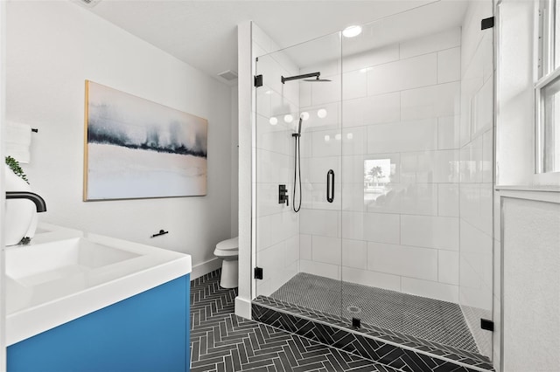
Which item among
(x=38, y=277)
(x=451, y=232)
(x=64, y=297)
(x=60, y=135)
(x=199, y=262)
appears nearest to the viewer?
(x=64, y=297)

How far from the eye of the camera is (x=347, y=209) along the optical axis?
2539 mm

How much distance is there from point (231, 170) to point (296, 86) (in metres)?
1.57

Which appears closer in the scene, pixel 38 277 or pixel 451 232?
pixel 38 277

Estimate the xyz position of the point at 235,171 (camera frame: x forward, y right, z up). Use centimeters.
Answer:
(354, -63, 21)

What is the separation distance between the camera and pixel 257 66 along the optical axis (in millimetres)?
2223

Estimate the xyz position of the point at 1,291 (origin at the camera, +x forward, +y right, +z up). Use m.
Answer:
(0.32, -0.36, -0.14)

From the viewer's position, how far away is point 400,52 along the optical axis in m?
2.30

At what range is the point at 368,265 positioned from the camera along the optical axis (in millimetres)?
2502

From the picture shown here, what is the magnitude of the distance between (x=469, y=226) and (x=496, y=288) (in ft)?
2.09

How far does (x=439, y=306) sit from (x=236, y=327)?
1.72 meters

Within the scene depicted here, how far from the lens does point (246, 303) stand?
2148 mm

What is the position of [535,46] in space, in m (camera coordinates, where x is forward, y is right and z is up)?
(1.17, 1.20, 0.65)

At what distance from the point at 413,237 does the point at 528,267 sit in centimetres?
134

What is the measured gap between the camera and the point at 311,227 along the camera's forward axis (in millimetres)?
2654

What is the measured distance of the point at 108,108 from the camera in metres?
2.13

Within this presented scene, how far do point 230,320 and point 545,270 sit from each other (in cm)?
201

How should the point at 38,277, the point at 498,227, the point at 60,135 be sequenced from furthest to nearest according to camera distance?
the point at 60,135 → the point at 498,227 → the point at 38,277

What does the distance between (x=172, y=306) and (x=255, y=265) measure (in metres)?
1.37

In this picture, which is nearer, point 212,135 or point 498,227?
point 498,227

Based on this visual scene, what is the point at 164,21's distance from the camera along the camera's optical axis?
2.16 meters

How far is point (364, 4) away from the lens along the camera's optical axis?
1955 mm

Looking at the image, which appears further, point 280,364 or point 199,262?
point 199,262
